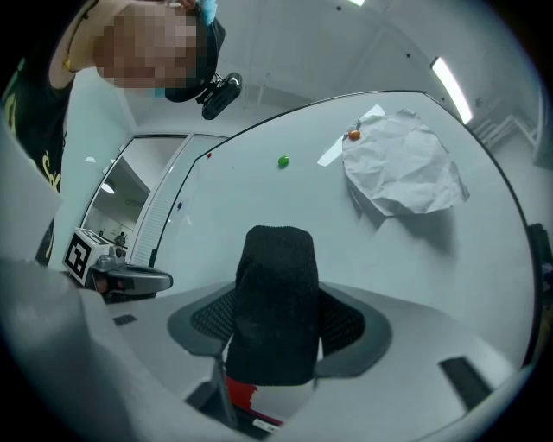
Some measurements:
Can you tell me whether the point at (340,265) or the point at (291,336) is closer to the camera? point at (291,336)
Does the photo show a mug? no
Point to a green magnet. (282,161)
